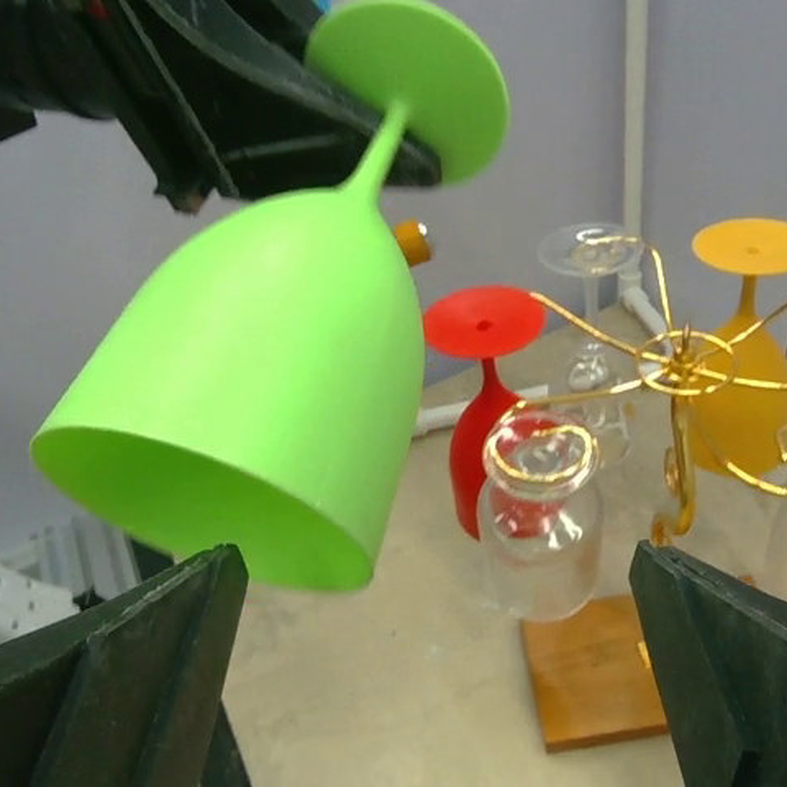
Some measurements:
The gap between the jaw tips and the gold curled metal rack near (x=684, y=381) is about 287 millimetres.
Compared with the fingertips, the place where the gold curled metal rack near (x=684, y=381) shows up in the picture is higher.
